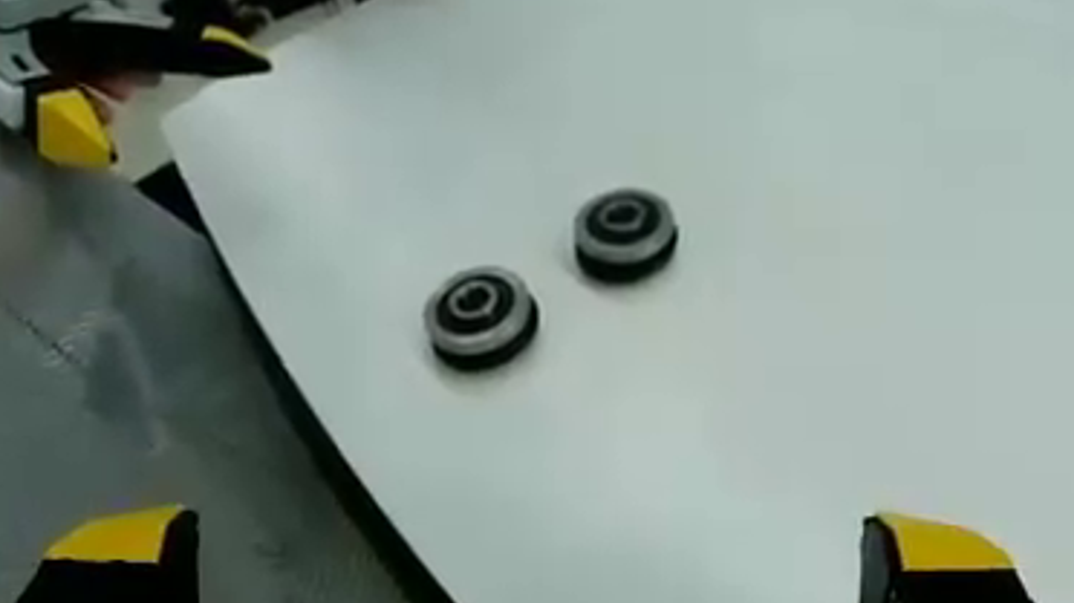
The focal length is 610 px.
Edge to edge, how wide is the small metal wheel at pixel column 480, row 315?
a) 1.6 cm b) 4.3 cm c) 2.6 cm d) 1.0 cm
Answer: b)
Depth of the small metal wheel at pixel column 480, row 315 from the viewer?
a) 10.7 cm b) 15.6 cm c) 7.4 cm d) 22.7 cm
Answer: d)
